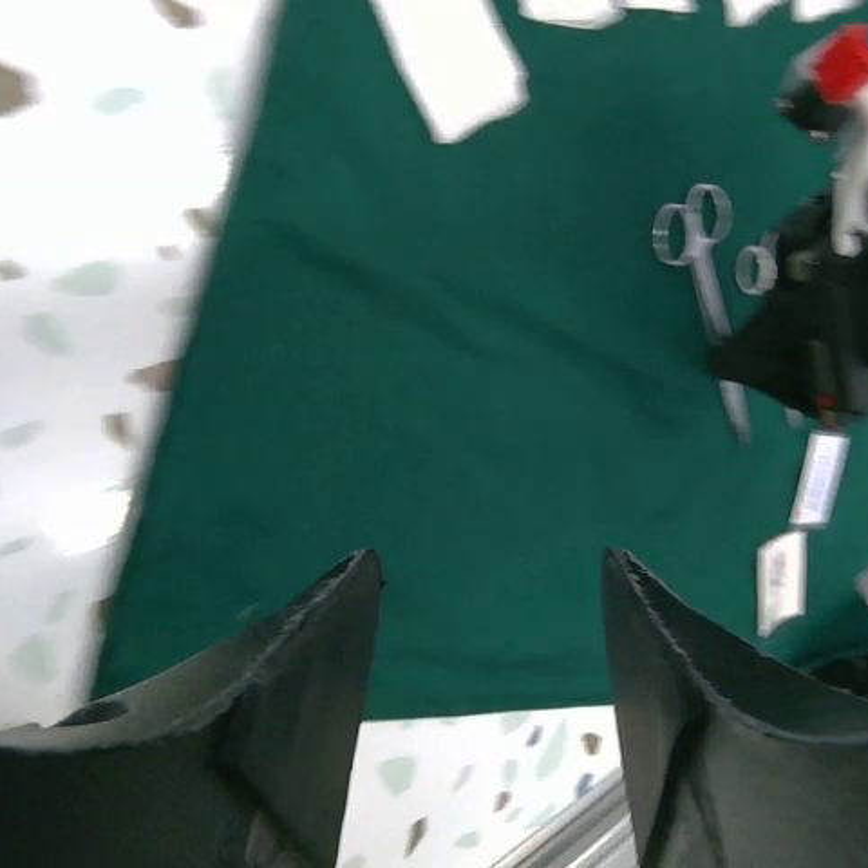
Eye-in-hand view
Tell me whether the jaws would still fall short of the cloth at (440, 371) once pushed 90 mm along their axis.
yes

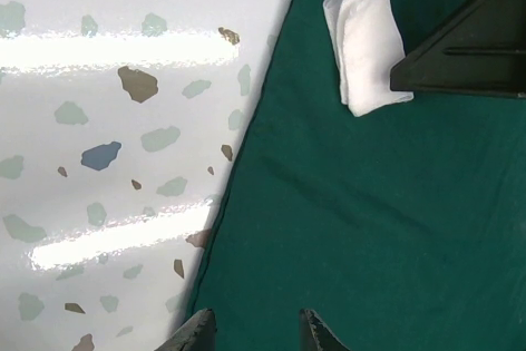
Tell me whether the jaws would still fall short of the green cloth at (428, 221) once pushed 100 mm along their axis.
yes

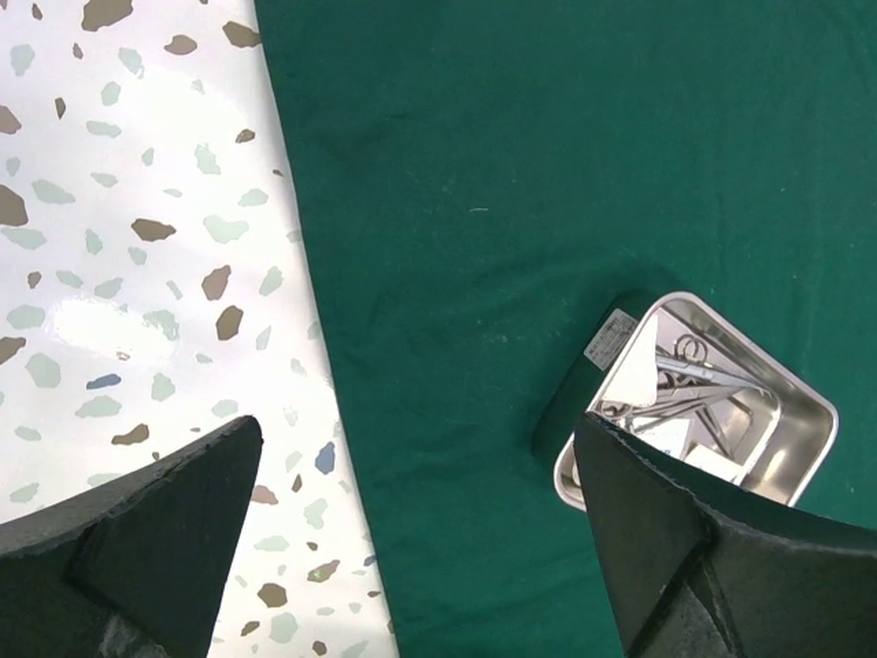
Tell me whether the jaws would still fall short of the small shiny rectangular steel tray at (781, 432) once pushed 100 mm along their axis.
yes

